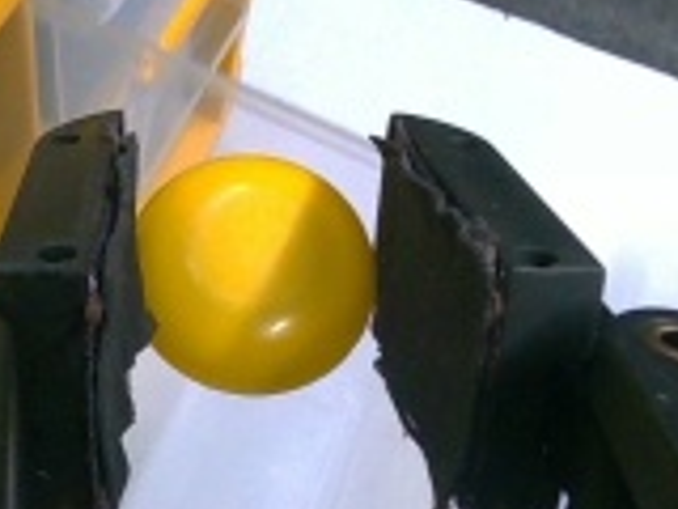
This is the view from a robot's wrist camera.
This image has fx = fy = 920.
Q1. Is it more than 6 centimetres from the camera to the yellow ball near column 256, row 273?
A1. yes

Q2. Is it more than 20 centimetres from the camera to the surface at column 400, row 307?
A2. no

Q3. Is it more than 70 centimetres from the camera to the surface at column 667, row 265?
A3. no

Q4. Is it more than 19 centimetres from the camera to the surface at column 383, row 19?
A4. yes

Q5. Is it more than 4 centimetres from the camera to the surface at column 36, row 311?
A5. yes

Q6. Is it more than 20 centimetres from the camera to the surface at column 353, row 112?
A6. yes

